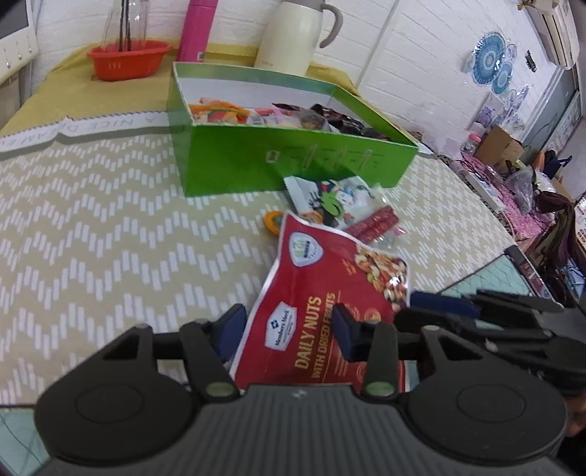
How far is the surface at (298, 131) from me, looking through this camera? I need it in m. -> 0.22
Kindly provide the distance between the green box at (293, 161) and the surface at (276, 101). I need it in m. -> 0.22
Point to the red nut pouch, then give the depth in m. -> (322, 314), 0.16 m
